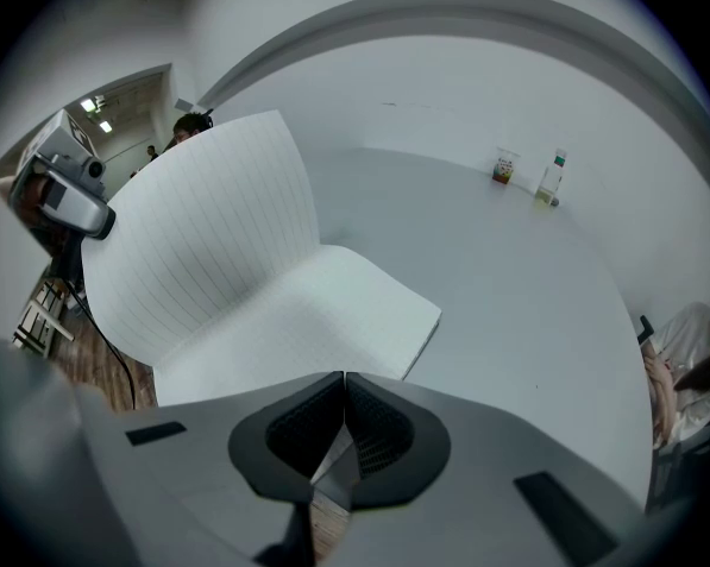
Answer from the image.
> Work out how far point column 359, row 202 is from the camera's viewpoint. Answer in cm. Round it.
29 centimetres
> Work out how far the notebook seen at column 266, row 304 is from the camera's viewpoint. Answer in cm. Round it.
15 centimetres
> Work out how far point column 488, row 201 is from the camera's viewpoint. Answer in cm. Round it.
33 centimetres
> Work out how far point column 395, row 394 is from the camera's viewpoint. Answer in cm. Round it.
8 centimetres
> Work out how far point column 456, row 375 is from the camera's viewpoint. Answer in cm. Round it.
11 centimetres
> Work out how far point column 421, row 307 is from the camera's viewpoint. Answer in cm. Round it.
14 centimetres
